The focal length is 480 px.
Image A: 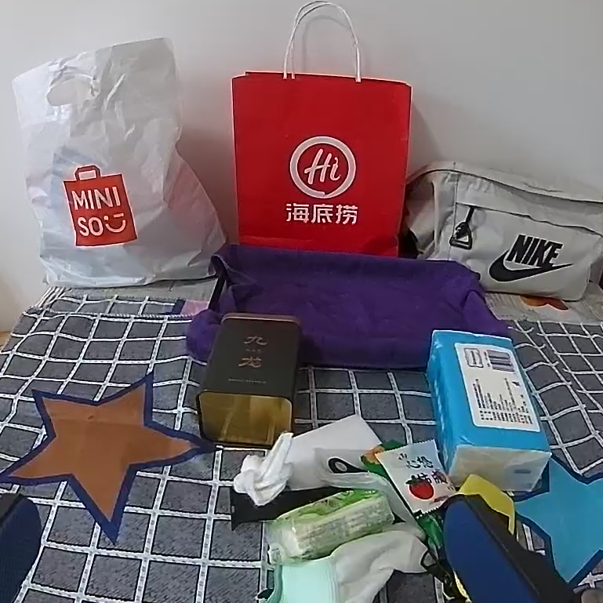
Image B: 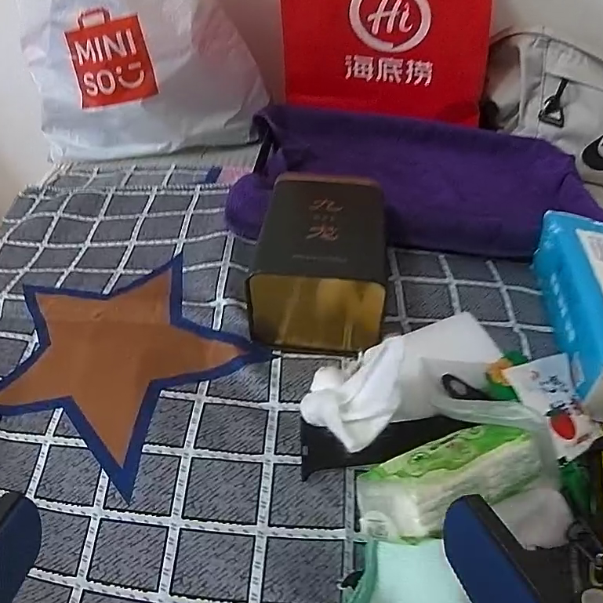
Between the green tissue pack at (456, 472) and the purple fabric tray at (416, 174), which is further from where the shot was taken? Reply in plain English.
It would be the purple fabric tray.
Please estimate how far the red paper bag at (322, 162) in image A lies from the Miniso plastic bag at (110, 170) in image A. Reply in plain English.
Estimated: 26.7 cm.
